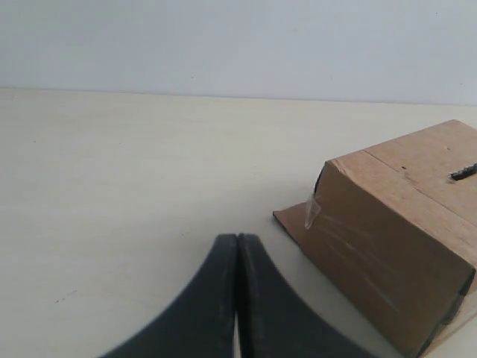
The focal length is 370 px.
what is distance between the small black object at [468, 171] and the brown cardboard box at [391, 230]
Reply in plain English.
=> distance from the small black object at [468, 171] to the brown cardboard box at [391, 230] is roughly 107 mm
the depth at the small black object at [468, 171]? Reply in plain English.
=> The image puts the small black object at [468, 171] at a depth of 313 mm.
